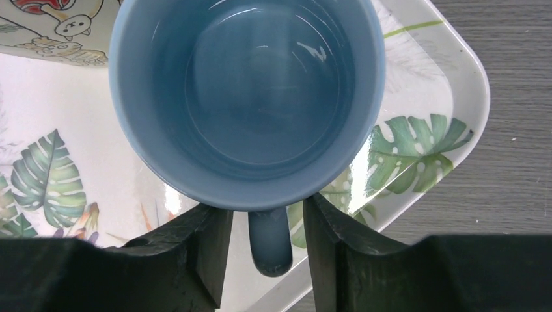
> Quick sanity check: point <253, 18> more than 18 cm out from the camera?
no
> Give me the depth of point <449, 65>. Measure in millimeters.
163 mm
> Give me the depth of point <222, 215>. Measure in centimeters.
12.2 cm
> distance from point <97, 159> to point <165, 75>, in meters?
0.116 m
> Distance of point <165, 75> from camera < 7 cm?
no
